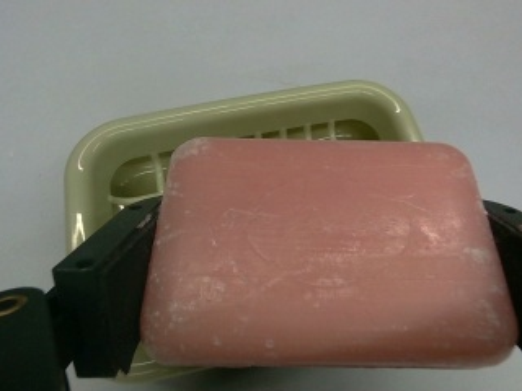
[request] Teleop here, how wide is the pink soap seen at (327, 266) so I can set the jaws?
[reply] The real width of the pink soap seen at (327, 266) is roughly 4.8 centimeters.
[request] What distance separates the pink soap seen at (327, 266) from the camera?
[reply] The camera's distance to the pink soap seen at (327, 266) comes out to 6.9 centimeters.
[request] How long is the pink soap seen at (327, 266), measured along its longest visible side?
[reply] The longest side of the pink soap seen at (327, 266) is approximately 7.0 centimeters.
